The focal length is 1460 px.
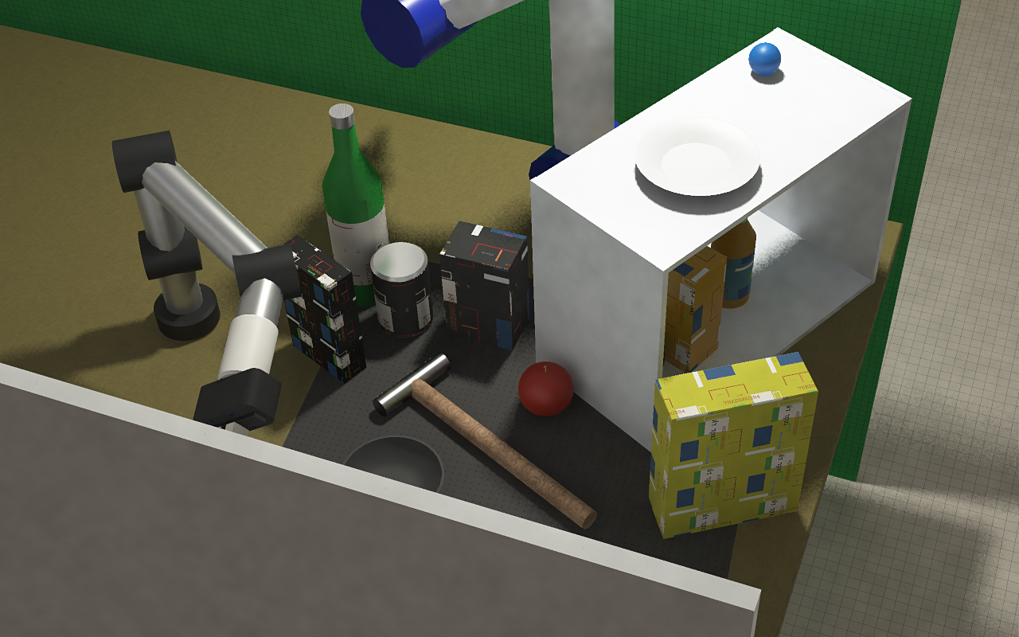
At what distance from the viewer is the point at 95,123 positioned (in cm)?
227.6

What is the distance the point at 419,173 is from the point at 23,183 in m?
0.594

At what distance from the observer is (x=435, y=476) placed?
5.705ft

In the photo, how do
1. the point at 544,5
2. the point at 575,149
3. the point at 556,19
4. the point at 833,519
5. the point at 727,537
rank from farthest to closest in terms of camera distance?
the point at 833,519
the point at 544,5
the point at 575,149
the point at 556,19
the point at 727,537

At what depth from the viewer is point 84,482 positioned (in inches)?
51.86

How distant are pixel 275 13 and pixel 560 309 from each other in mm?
807

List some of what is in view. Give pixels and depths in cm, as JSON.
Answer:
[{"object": "hammer", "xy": [480, 436], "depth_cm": 177.2}]

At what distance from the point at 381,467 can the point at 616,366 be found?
0.310 meters

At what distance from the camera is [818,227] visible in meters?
1.986

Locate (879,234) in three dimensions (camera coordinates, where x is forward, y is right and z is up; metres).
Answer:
(1.902, 0.483, 0.110)

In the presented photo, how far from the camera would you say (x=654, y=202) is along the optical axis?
1634 mm

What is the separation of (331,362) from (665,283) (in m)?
0.501

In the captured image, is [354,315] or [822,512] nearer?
[354,315]

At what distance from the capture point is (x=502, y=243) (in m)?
1.832

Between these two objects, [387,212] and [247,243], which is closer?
[247,243]

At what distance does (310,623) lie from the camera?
1.343 m

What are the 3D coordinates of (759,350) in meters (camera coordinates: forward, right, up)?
(1.877, 0.323, -0.042)

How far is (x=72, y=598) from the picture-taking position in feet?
4.929
